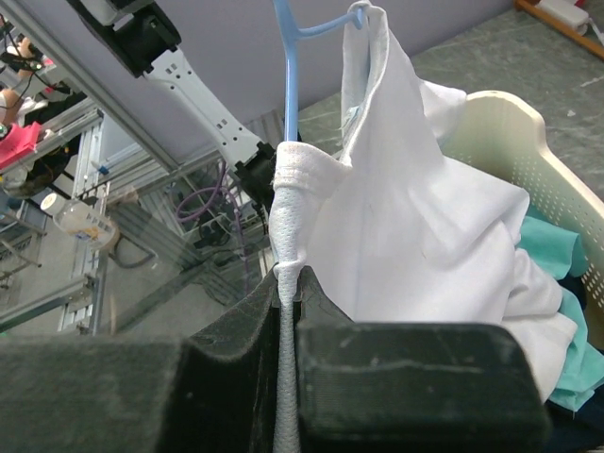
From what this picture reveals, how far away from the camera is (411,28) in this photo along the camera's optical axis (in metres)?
0.797

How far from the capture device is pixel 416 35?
2.662 ft

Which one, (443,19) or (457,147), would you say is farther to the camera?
(443,19)

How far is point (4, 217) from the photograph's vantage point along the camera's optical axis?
242.9 centimetres

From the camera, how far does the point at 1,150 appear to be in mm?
1305

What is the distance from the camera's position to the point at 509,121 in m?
0.431

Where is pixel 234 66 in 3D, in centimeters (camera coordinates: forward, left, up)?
(77.8, 15.7, 33.1)

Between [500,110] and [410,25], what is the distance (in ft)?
1.532

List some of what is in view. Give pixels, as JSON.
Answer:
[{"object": "hanger", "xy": [288, 85]}, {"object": "t-shirt", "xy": [425, 217]}]

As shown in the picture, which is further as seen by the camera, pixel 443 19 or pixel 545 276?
pixel 443 19

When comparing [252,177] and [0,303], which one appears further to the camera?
[0,303]

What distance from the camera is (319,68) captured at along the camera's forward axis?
2.695ft

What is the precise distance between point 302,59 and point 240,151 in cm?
33.8

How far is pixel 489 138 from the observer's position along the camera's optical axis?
47.1 cm

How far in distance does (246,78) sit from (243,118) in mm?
102

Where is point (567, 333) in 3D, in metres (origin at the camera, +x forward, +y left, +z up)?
(0.323, -0.227, -0.097)

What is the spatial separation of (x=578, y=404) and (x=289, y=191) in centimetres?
35.7

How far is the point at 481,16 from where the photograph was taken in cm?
80.7
